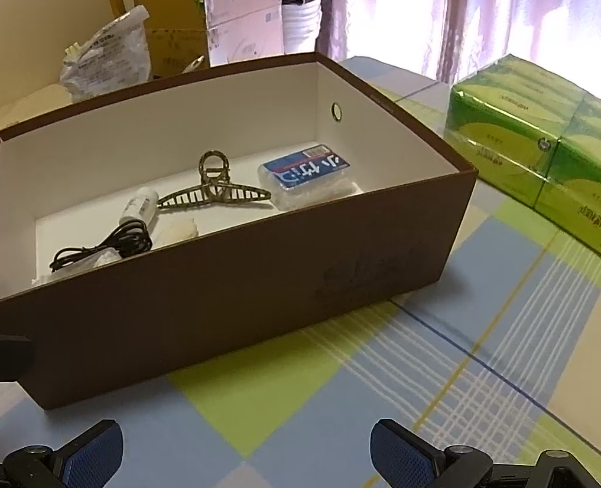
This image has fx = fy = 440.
The distance between the camera and the surface at (409,199) comes out to 277mm.
The distance between the lens and the surface at (214,261) is 239mm.
By my estimate, the surface at (364,128) is 417mm from the camera.
Of the surface at (299,407) and the surface at (344,80), the camera is farther from the surface at (344,80).
In the depth comparison of the surface at (581,124) and the surface at (568,440), the closer one is the surface at (568,440).
The surface at (214,261) and the surface at (581,124) sit about 442mm from each other.
Measured in 3D, the distance from the surface at (568,440) to the surface at (409,199) is 212mm.
